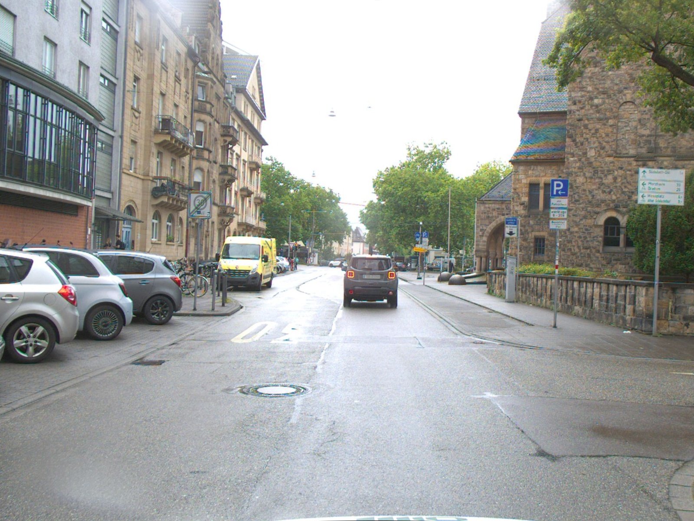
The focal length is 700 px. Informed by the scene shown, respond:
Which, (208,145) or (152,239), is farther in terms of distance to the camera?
(208,145)

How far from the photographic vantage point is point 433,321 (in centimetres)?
1823

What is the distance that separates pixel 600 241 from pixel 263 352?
26.1m

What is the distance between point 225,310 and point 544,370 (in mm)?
10982

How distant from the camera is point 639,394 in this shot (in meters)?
8.24

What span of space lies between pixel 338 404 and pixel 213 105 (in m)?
53.0

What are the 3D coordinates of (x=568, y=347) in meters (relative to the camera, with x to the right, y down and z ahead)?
(4.25, 1.58, 13.32)

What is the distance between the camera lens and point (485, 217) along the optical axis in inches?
2431

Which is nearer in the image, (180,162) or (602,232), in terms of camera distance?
(602,232)

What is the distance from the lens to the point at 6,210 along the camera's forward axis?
2730 cm

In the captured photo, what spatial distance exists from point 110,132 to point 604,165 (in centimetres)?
2601

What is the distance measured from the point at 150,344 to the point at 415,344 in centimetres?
481

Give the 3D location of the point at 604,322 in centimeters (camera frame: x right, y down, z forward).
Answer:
(661, 152, 1775)

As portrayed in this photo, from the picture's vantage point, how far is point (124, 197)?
40.5 meters

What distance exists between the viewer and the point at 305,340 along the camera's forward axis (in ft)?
45.5

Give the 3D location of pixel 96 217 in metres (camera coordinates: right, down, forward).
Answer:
(-13.16, -2.16, 37.42)

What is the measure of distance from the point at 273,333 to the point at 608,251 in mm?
23667

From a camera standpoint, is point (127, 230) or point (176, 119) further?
point (176, 119)

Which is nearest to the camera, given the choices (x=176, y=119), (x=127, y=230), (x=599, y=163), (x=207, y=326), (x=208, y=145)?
(x=207, y=326)

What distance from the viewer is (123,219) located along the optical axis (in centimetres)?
3662

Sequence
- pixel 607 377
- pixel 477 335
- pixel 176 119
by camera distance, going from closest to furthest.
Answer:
pixel 607 377
pixel 477 335
pixel 176 119

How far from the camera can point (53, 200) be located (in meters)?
29.2

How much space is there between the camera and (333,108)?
4015cm
